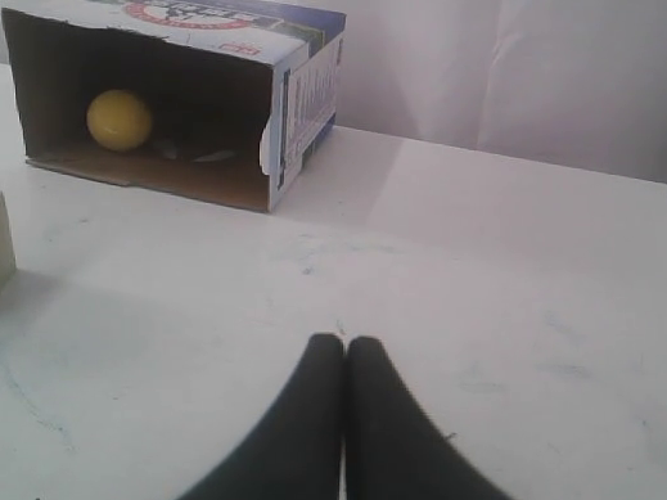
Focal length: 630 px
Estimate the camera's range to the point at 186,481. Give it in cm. 32.3 cm
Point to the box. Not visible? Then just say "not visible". 302,97
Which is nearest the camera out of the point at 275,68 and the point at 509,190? the point at 275,68
